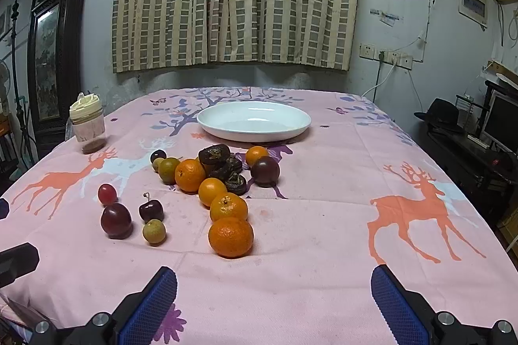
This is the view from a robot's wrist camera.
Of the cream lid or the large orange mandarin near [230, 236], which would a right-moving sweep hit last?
the large orange mandarin
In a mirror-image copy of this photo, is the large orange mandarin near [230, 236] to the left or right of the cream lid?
left
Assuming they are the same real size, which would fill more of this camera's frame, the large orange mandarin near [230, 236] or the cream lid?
the large orange mandarin
